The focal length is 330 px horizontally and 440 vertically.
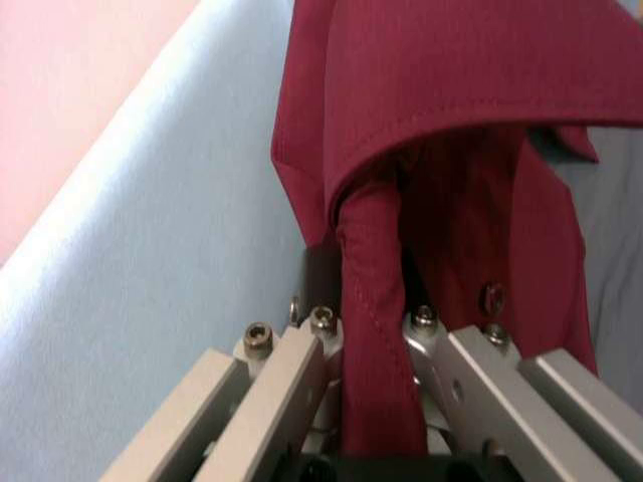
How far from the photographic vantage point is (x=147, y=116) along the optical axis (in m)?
0.48

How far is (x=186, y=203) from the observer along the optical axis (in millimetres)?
501

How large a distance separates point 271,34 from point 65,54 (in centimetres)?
36.0

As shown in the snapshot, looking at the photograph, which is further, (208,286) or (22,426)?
(208,286)

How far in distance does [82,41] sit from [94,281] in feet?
0.95

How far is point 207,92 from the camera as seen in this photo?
55.0 centimetres

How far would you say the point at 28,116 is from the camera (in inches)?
16.48

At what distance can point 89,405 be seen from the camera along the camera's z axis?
0.37 meters

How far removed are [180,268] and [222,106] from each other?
0.23m

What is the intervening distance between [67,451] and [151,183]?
26.1 centimetres

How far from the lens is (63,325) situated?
364 millimetres

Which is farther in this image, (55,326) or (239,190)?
(239,190)

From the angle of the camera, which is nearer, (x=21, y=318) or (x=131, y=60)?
(x=21, y=318)

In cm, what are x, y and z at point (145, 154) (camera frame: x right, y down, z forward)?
(-24.8, -9.7, 46.3)

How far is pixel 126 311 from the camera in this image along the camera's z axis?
41.7 cm

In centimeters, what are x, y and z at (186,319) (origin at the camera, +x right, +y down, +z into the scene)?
(-19.9, 8.6, 48.9)

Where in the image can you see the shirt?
(377, 332)

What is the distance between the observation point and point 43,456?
0.34 meters
